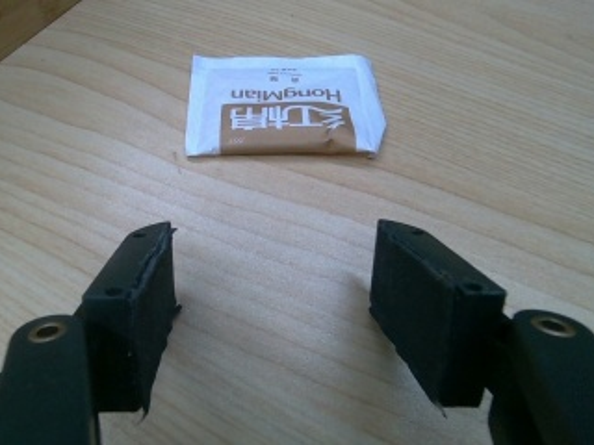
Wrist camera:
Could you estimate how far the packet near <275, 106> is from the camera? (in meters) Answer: 0.138 m
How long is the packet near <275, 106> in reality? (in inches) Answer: 2.6 in
